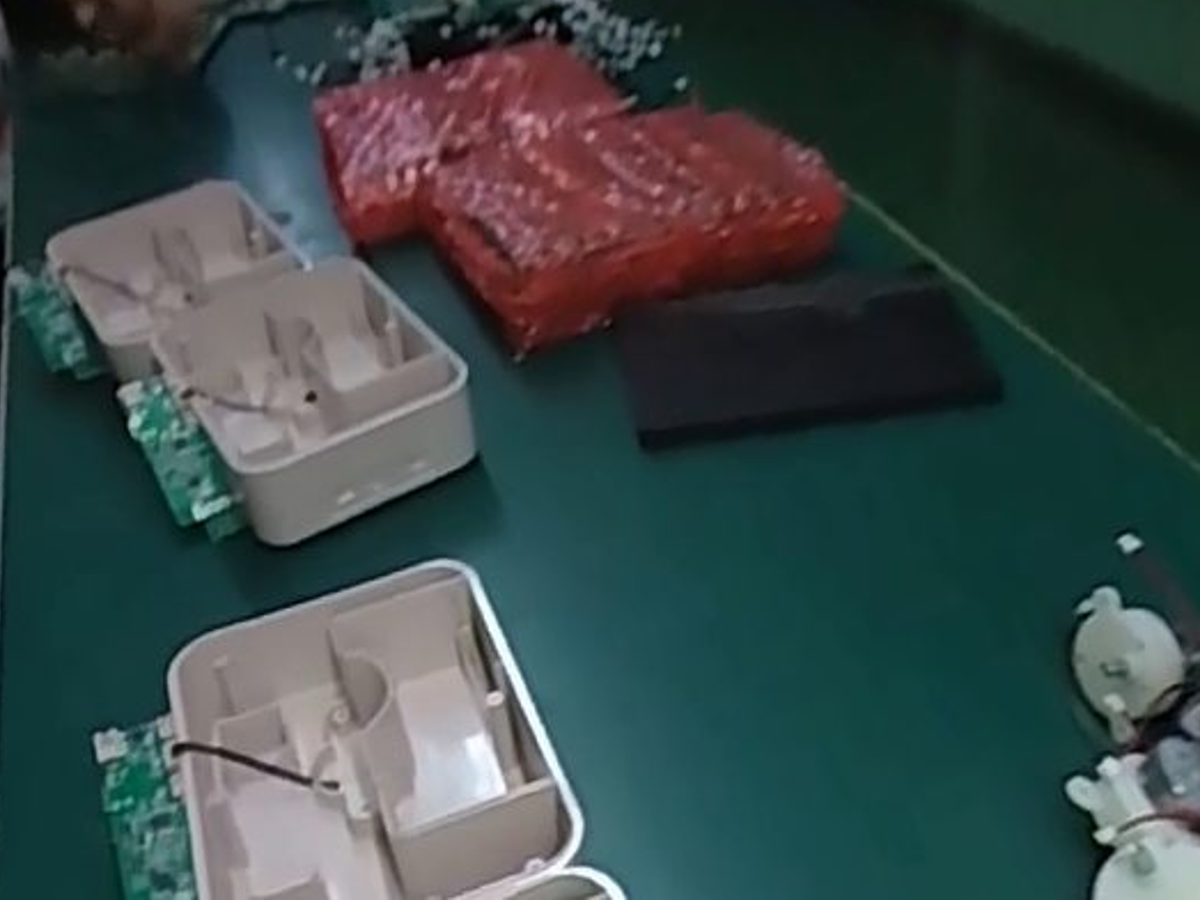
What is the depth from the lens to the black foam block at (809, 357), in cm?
57.1
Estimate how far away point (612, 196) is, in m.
0.689
